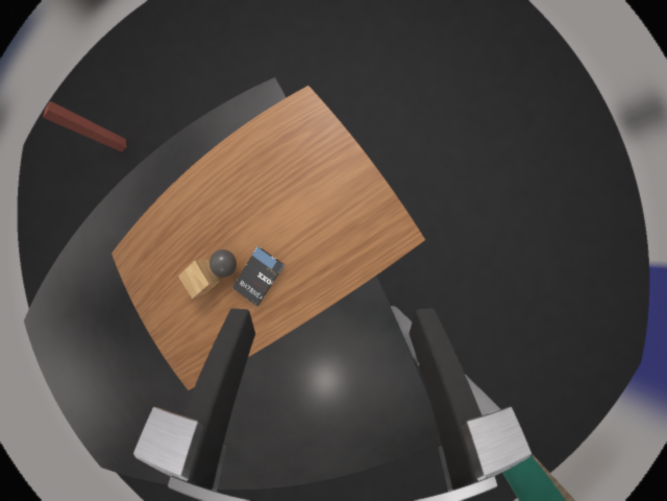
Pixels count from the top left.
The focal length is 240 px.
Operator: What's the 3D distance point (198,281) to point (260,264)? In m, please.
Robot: 0.096 meters.
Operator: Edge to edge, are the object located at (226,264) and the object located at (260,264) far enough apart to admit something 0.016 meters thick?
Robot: Nope.
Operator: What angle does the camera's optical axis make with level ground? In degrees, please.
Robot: 89°.
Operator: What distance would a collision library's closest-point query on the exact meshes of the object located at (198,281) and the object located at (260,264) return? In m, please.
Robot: 0.025 meters.
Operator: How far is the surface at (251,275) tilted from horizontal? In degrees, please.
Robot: 0°.
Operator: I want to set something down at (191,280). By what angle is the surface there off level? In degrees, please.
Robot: 0°.
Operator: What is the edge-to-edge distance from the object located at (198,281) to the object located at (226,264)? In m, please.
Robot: 0.007 meters.
